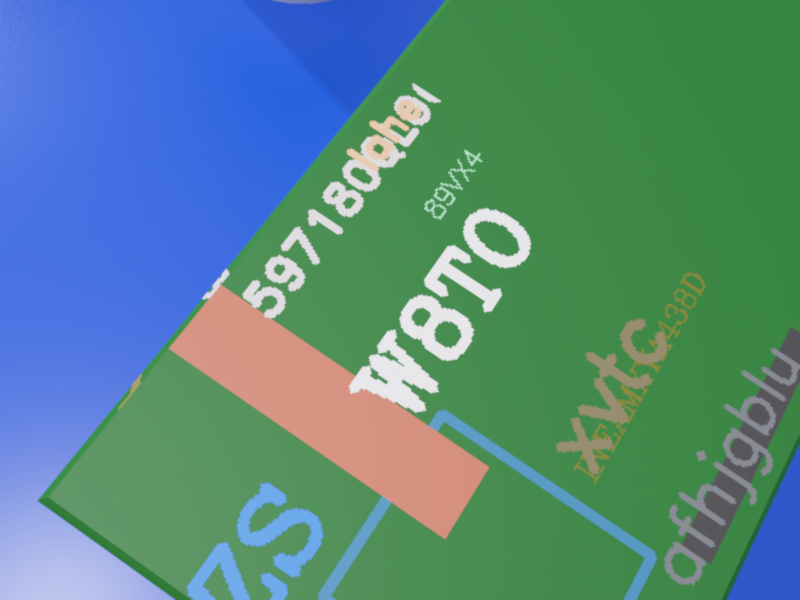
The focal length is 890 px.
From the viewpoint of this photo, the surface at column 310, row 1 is 35.4 centimeters away.
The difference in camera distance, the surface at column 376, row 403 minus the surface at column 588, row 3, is -2.0 centimeters.
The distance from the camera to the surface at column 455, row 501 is 8.6 centimeters.
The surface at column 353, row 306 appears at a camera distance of 9.1 centimeters.
